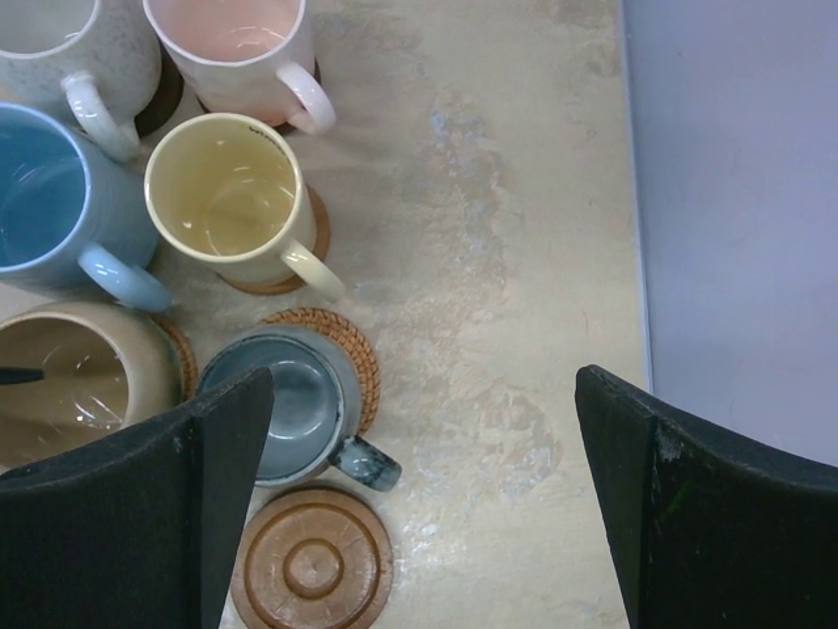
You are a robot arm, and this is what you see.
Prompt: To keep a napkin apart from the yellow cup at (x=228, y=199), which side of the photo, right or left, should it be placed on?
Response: right

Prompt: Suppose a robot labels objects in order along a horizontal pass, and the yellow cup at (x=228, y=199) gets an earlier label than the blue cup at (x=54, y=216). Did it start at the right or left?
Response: right

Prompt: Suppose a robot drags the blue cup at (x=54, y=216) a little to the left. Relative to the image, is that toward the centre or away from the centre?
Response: away from the centre

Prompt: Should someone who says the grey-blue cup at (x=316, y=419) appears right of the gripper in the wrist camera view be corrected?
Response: yes

